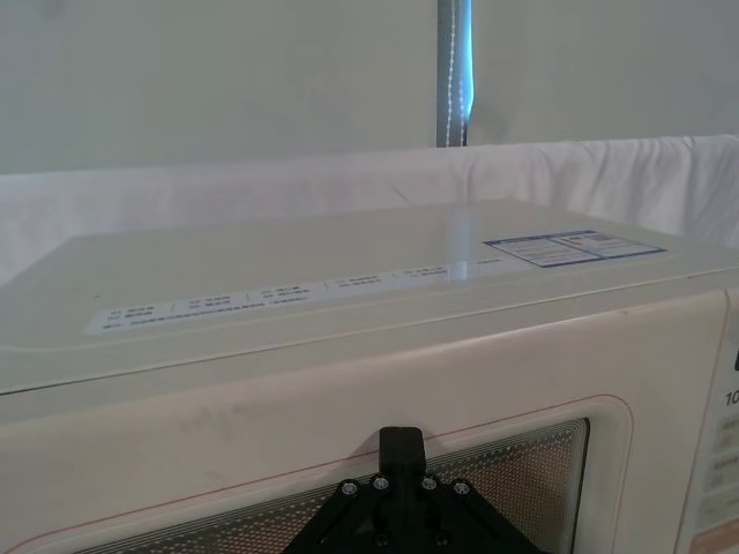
Q: How far is the surface at (5,242) from me, looking through this camera? Measure in inches. Digits only.
A: 16.8
Q: how far away is the surface at (14,227) from the camera in this shot
Measure in inches. Digits only.
A: 16.8
Q: Seen from the camera, which is farther off, the surface at (514,290) or the surface at (535,187)?
A: surface at (535,187)
